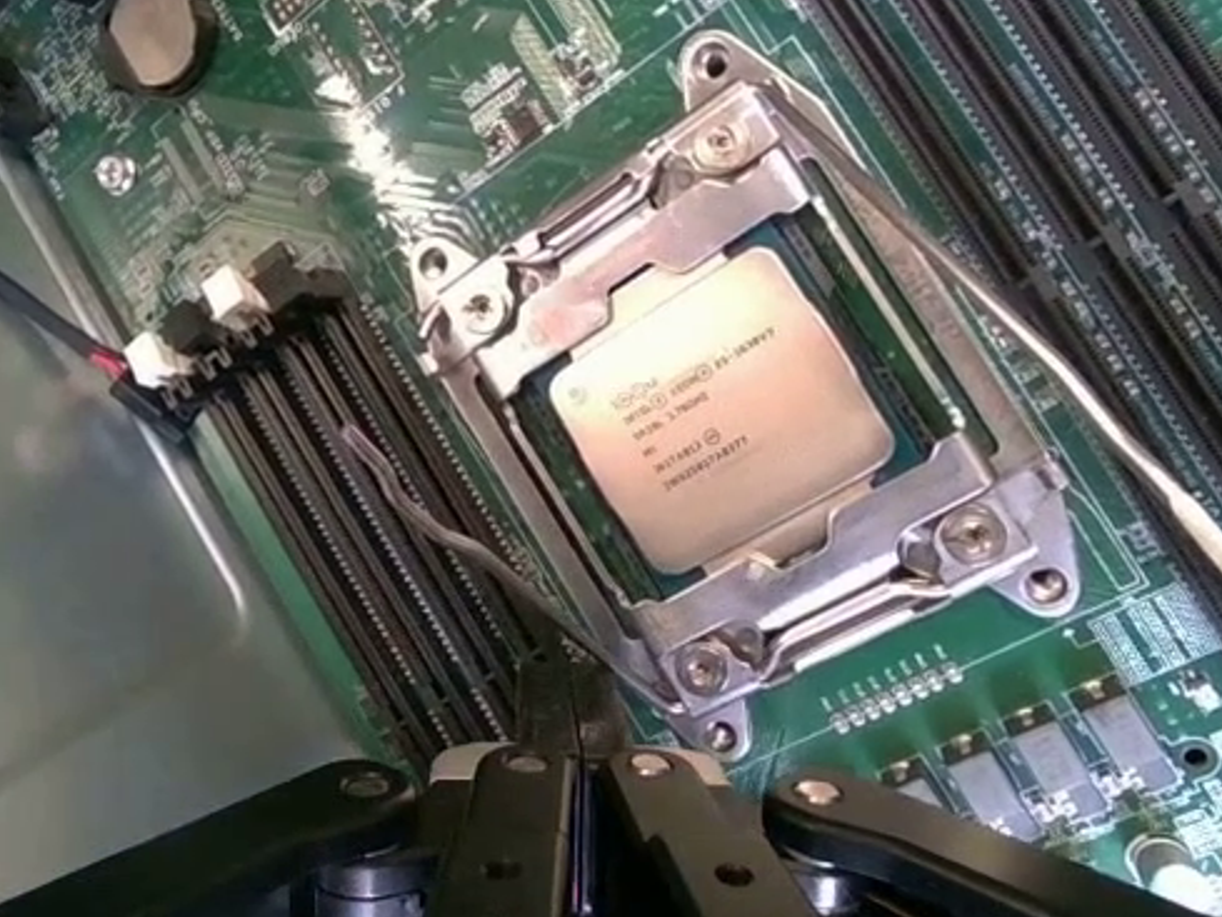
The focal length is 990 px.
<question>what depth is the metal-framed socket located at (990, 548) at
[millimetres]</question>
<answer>142</answer>
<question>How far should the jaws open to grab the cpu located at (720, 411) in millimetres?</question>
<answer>43</answer>
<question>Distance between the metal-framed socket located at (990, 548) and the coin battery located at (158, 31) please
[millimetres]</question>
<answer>166</answer>
